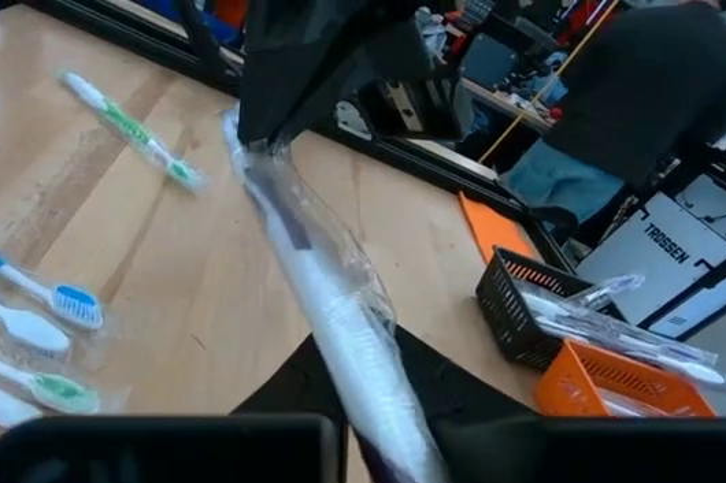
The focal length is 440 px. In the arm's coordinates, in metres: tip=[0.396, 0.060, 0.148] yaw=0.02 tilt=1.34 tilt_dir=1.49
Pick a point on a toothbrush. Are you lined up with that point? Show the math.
Toothbrush: pixel (73, 303)
Spot straight below the gripper: below the picture
Gap right in the picture ~ -0.095 m
Gap up in the picture ~ 0.101 m
Picture right, in the arm's axes = (cos(yaw), sin(yaw)) = (cos(0.02), sin(0.02)) = (1.000, 0.020)
Picture up, in the arm's axes = (-sin(yaw), cos(yaw)) = (-0.020, 1.000)
Move = gap right * picture right + gap up * picture up = -0.095 * (1.000, 0.020) + 0.101 * (-0.020, 1.000) = (-0.097, 0.099) m
Target = tip + move = (0.396, 0.060) + (-0.097, 0.099) = (0.299, 0.159) m
Length of the move = sqrt((-0.097)**2 + 0.099**2) = 0.139 m
Lined up (within 0.02 m)? 0.139 >= 0.02, so no
